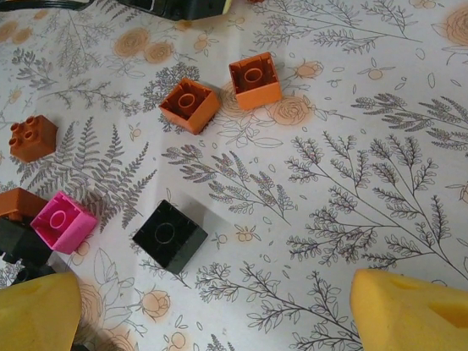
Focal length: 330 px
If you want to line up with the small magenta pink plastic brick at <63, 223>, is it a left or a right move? left
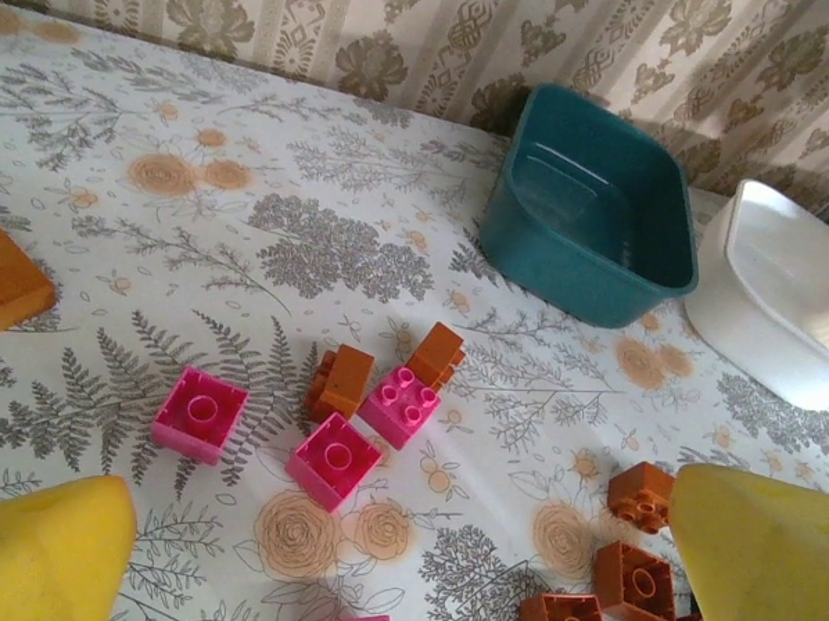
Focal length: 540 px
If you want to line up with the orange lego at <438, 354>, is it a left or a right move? right
